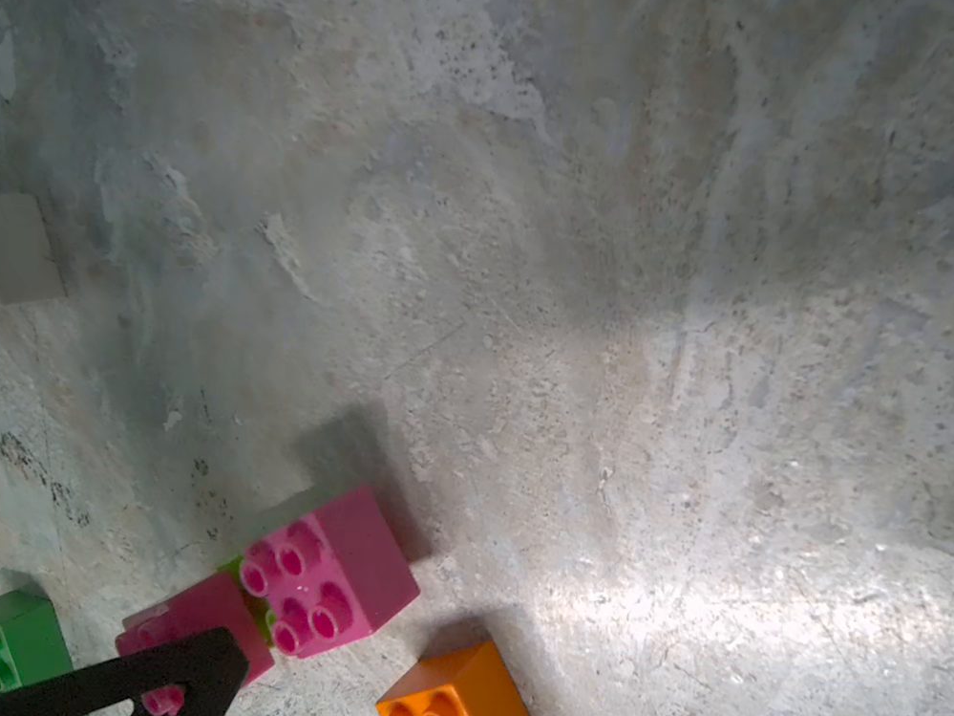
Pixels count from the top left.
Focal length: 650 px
Before I do anything, I need to know how wide the pink brick at (332, 578) is. Give it in m. A rough figure will do. Tell me briefly.

That'd be about 0.04 metres.

Estimate the camera's range to the pink brick at (332, 578). Give it in m. A rough figure will do. Tell me briefly.

Depth: 0.16 metres.

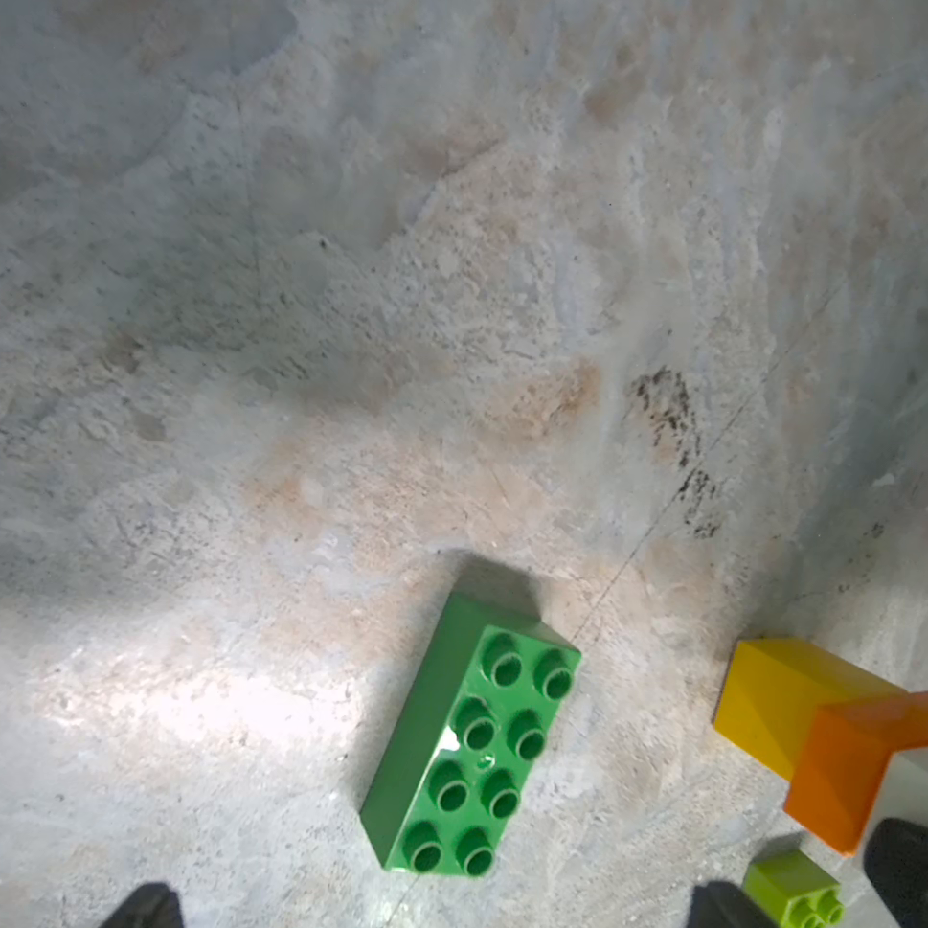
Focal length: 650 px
Before I do anything, I need to know how wide the dark green brick at (499, 666) is. Give it in m. A rough figure will do. Tell me briefly.

That'd be about 0.04 metres.

Estimate the camera's range to the plain orange cube at (863, 730). Give it in m. A rough figure will do. Tell me briefly.

Depth: 0.18 metres.

